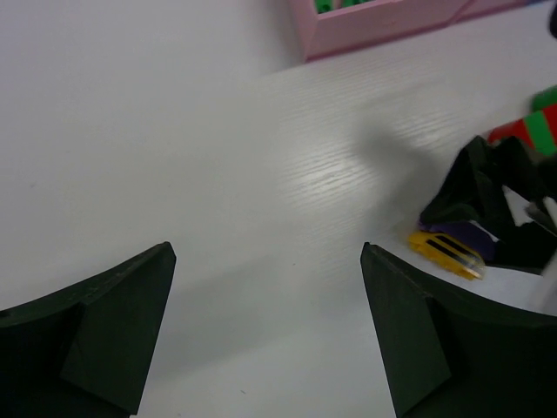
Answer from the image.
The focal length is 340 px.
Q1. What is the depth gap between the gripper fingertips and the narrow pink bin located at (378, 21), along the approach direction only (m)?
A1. 0.209

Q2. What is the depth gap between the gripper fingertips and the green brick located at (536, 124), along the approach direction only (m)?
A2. 0.167

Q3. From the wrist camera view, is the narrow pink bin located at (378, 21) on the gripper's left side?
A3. no

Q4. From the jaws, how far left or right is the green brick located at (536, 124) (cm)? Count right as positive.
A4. +23.4

